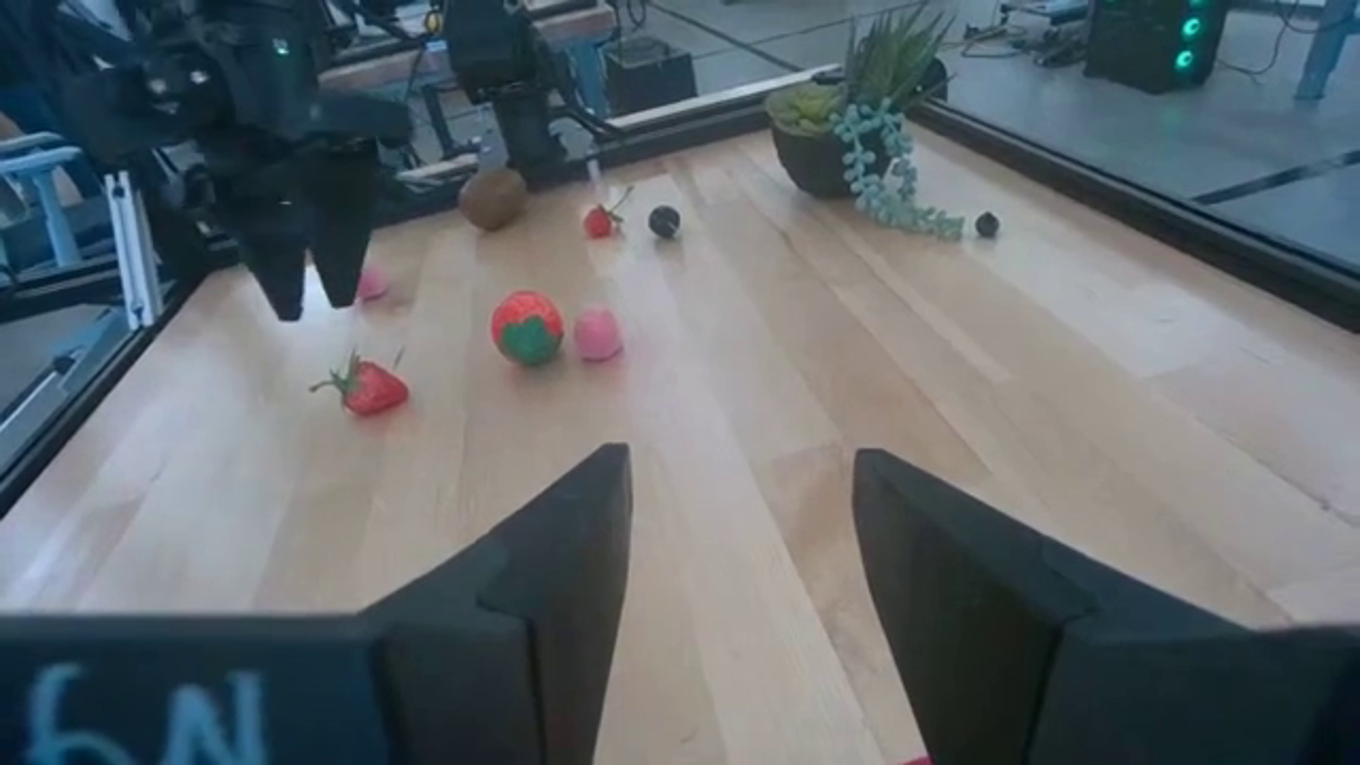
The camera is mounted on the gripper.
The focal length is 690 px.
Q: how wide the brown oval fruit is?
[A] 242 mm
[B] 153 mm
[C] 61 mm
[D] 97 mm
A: [C]
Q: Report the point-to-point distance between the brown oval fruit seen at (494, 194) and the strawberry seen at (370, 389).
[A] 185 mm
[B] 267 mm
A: [B]
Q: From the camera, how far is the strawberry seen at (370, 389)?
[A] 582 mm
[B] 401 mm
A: [B]
